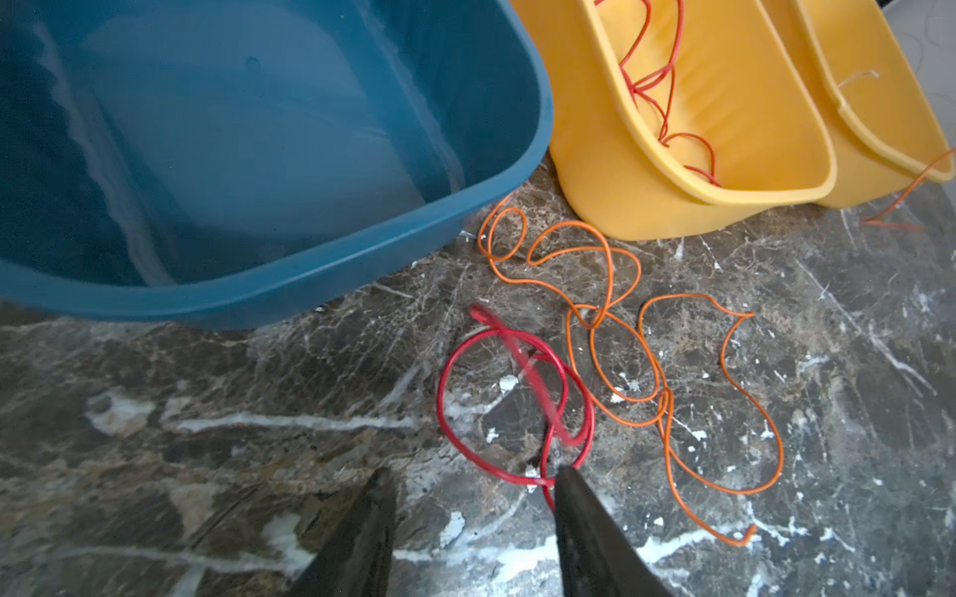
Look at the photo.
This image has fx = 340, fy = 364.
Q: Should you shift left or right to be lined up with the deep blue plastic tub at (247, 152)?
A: Left
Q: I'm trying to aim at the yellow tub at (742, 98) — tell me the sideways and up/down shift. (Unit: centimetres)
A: 18.7 cm to the right and 9.9 cm up
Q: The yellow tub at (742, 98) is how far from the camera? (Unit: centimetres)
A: About 22.9 cm
